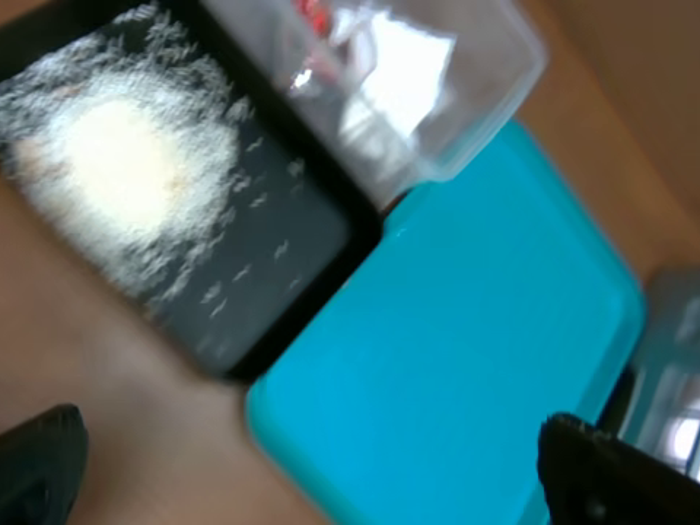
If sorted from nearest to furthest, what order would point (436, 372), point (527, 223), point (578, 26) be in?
1. point (436, 372)
2. point (527, 223)
3. point (578, 26)

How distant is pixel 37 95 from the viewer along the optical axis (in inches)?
12.10

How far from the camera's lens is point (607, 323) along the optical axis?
555 mm

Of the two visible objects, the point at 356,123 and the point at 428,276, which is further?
the point at 428,276

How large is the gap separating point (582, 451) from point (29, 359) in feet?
1.035

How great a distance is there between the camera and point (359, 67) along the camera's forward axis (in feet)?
1.320

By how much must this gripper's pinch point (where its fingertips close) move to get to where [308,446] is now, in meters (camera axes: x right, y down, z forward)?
(-0.024, 0.107, 0.265)

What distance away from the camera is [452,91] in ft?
1.603

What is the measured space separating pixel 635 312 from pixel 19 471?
2.058 ft

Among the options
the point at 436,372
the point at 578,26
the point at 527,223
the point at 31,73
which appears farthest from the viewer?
the point at 578,26

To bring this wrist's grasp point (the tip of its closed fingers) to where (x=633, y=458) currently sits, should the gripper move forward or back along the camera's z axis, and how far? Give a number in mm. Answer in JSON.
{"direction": "back", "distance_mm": 19}

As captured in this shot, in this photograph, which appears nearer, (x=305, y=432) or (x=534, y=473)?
(x=305, y=432)

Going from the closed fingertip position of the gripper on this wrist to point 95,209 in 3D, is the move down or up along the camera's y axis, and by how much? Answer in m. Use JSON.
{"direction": "up", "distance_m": 0.071}

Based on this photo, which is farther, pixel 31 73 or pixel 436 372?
pixel 436 372

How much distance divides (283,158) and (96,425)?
24.1cm

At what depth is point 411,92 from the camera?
0.416 meters

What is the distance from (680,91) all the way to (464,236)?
0.361 metres

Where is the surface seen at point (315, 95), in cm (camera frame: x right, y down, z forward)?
(-2.9, -14.1, 39.8)

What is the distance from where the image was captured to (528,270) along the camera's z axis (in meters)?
0.508

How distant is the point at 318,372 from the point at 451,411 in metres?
0.136

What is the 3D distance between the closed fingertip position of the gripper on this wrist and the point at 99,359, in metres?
0.263

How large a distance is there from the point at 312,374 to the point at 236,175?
16.7 centimetres

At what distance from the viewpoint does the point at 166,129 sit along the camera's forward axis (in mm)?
347

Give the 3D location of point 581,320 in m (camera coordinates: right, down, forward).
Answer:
(0.251, 0.063, 0.534)

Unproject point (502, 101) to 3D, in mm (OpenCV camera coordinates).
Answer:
(125, -133, 401)

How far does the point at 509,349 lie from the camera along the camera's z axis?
1.562 feet

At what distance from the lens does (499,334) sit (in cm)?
47.4
